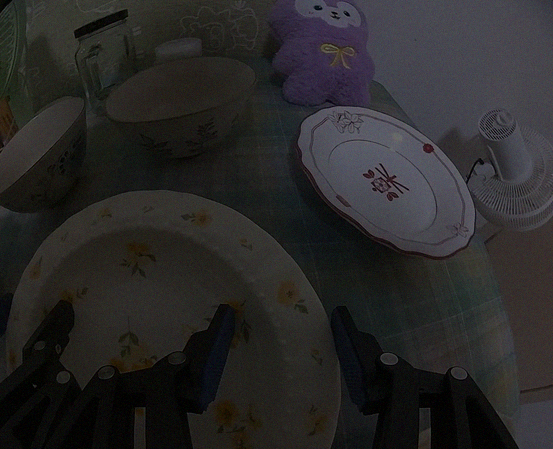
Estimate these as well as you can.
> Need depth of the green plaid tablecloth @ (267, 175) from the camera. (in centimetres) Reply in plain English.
It's roughly 20.4 cm from the lens.
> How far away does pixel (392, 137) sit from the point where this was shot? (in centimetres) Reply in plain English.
I'd say 23.5 cm.
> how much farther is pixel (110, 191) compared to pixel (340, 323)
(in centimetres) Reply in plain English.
Just about 8.5 cm.
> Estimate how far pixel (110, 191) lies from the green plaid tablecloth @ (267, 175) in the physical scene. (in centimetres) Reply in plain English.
Looks like 14.2 cm.
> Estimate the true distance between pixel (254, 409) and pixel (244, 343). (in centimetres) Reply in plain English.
roughly 3.5 cm
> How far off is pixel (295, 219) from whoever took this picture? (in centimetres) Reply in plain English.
18.2 cm or so.
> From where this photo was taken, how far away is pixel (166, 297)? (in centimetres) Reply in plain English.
Depth: 12.9 cm.
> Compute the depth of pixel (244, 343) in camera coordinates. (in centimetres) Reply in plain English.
I'd say 11.4 cm.
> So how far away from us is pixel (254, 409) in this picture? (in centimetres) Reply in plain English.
It's about 9.3 cm away.
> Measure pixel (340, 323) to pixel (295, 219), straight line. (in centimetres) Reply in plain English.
They're about 9.8 cm apart.
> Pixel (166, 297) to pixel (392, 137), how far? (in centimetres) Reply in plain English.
I get 25.8 cm.
